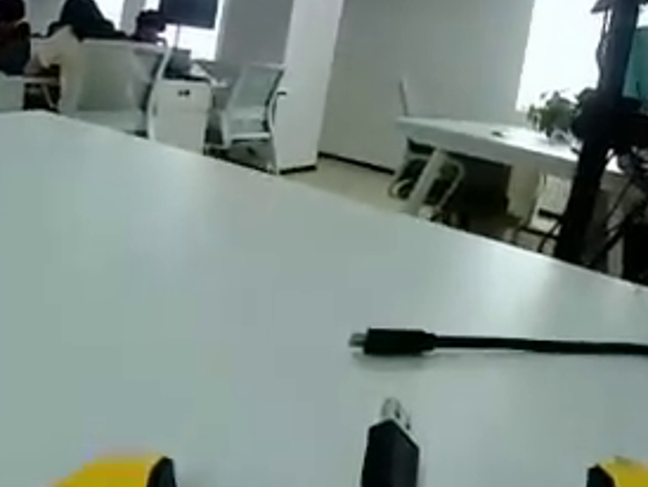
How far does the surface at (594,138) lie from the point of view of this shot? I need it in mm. About 498 mm
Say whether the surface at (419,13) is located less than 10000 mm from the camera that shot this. Yes
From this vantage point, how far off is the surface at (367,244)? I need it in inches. About 13.6 in
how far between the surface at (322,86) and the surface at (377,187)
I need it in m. About 1.035 m
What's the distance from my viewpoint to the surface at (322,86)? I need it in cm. About 423.5 cm
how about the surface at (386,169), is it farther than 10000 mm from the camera No
